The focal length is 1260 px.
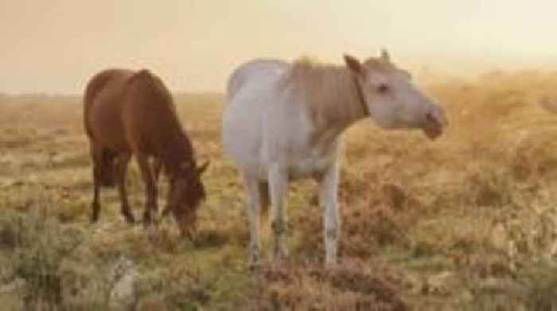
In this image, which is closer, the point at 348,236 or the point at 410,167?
the point at 348,236

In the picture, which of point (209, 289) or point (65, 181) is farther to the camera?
point (65, 181)

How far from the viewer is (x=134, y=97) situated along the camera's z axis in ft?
47.4

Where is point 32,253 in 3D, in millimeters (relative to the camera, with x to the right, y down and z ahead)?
(-1700, 676, 8664)

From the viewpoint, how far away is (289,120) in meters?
10.5

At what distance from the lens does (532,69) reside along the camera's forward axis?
170 feet

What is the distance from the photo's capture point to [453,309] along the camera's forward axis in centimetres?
929

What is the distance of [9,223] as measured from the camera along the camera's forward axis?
37.2 ft

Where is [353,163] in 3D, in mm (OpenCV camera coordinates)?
(1361, 144, 22719)

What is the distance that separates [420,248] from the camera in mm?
12305

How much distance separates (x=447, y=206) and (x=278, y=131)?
5.18 metres

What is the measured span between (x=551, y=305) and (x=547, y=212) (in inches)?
116

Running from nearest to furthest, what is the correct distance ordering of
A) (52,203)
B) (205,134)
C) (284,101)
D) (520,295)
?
(520,295), (284,101), (52,203), (205,134)

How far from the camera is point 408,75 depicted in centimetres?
1012

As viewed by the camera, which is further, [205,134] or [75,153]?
[205,134]

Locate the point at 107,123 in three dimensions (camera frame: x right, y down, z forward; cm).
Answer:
(-211, -39, 1549)

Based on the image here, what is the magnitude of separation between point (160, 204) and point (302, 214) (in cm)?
309

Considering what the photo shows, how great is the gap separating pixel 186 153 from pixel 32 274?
198 inches

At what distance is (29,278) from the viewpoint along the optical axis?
28.2 ft

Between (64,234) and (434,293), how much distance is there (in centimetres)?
298

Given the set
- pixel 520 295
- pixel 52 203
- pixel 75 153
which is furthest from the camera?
pixel 75 153

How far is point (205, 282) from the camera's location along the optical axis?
9.83 meters

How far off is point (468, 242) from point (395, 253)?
71cm
